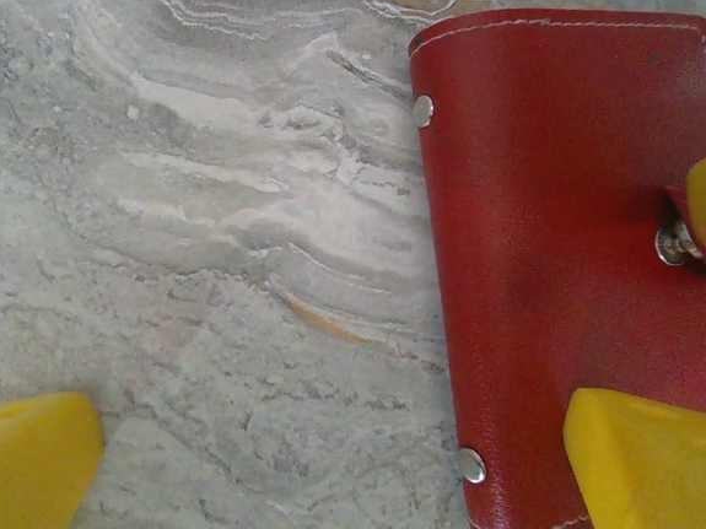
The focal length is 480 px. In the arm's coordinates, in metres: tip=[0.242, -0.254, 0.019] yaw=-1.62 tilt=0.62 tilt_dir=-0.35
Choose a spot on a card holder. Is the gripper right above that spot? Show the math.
Card holder: at (546, 248)
Going straight down, the gripper lands at: (318, 408)
Error right in the picture ~ 0.041 m
Error up in the picture ~ 0.032 m
Picture right, in the arm's axes = (cos(yaw), sin(yaw)) = (cos(-1.62), sin(-1.62)) = (-0.049, -0.999)
Picture up, in the arm's axes = (-sin(yaw), cos(yaw)) = (0.999, -0.049)
Move = error right * picture right + error up * picture up = 0.041 * (-0.049, -0.999) + 0.032 * (0.999, -0.049) = (0.030, -0.043) m
Goal = tip + move = (0.242, -0.254) + (0.030, -0.043) = (0.272, -0.297) m
Length of the move = sqrt(0.030**2 + (-0.043)**2) = 0.052 m
Lined up (within 0.02 m)? 0.052 >= 0.02, so no
